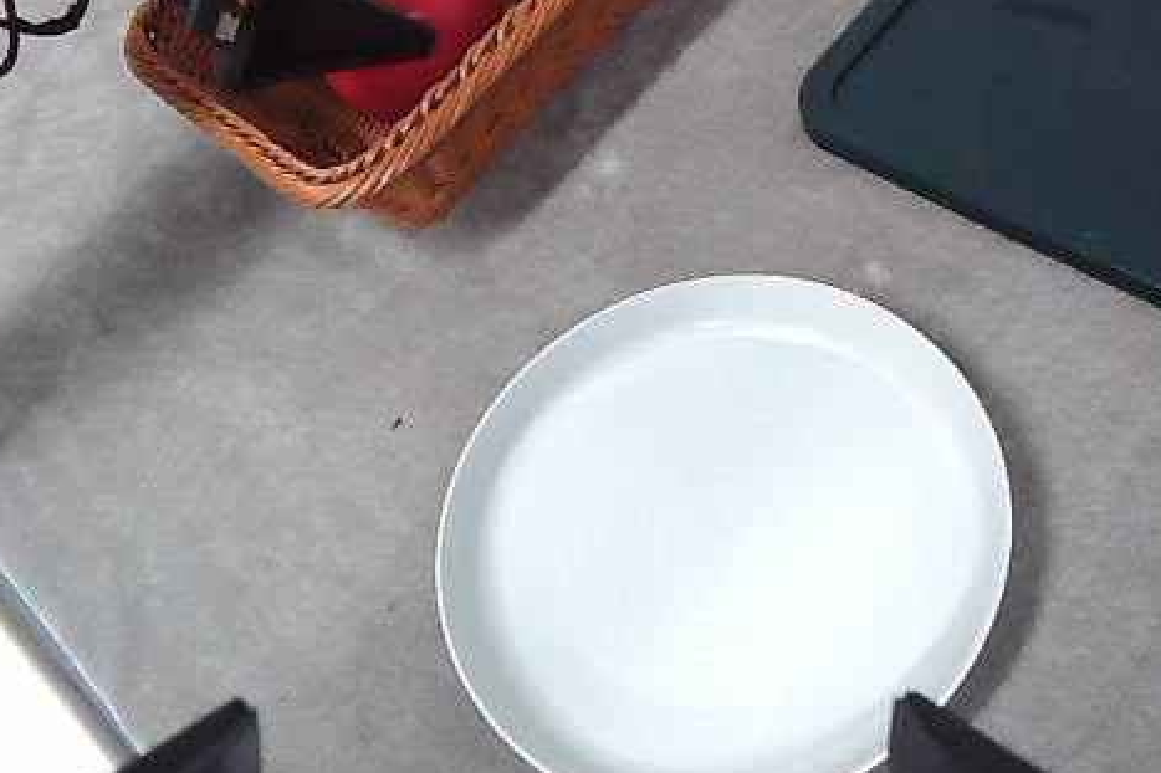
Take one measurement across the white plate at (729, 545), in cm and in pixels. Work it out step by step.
Real span ≈ 18.5 cm
Edge pixels: (508, 745), (935, 346)
Span in the image = sqrt((935 - 508)^2 + (745 - 346)^2) = 584 px
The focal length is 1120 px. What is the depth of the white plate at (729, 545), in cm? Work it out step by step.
Depth = focal length * real span / span in the image = 1120 * 18.5 / 584 = 35.5 cm
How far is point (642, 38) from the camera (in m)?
0.485
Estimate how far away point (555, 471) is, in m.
0.400
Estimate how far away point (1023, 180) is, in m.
0.388
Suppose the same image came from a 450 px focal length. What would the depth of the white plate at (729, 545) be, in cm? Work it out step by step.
Depth = focal length * real span / span in the image = 450 * 18.5 / 584 = 14.3 cm
